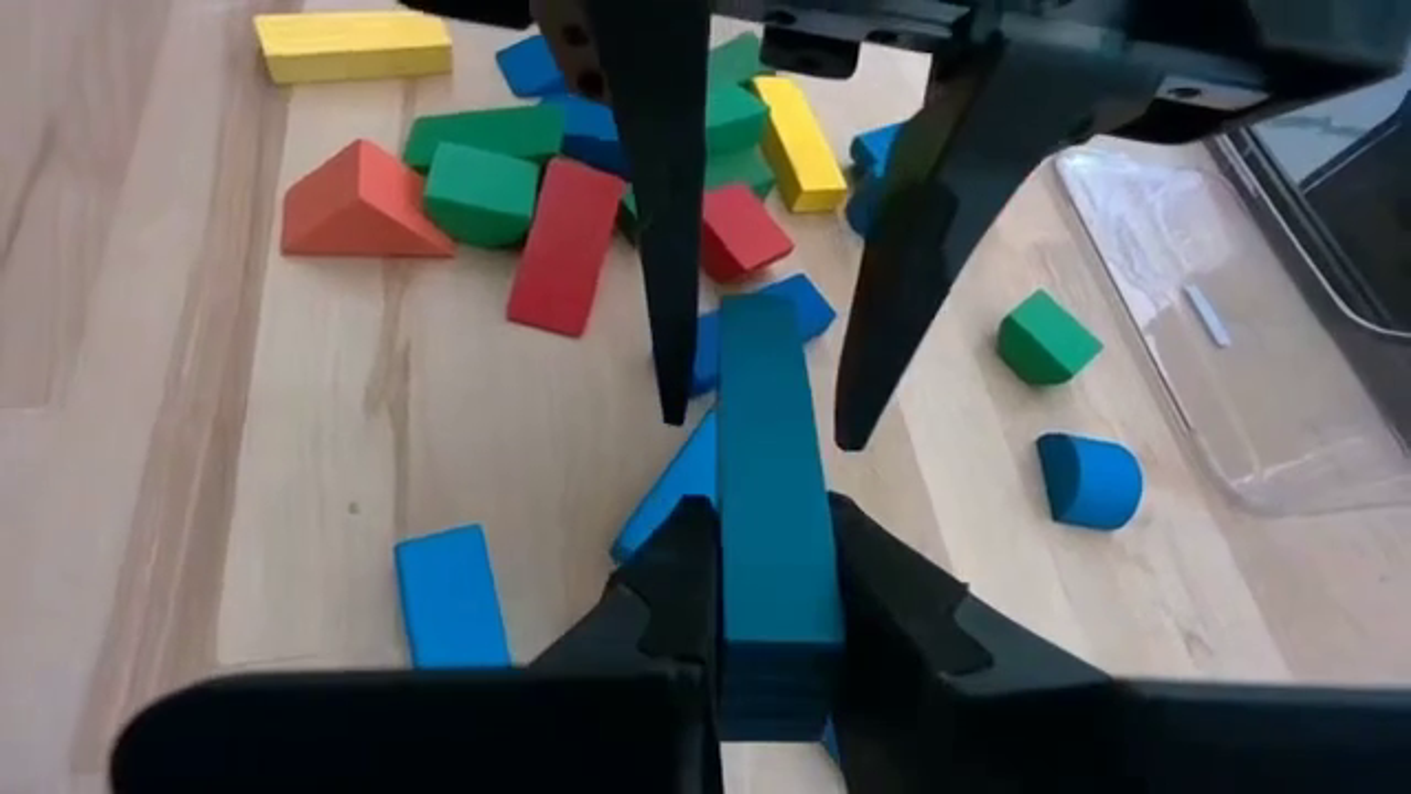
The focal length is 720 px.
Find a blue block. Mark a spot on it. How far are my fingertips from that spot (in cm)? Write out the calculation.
Where the fingertips would meet: pixel (782, 522), depth ~ 10.9 cm
Blue block: pixel (453, 618), depth ~ 19.8 cm
Ahead = object depth - fingertip depth = 19.8 - 10.9 = 8.9 cm
Right of the fingertips ~ -8.3 cm
Down from the fingertips ~ 4.2 cm
Total distance = sqrt(ahead**2 + right**2 + down**2) = sqrt(8.9**2 + (-8.3)**2 + 4.2**2) = 12.9 cm
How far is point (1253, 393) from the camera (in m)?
0.361
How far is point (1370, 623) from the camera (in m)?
0.308
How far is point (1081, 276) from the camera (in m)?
0.370
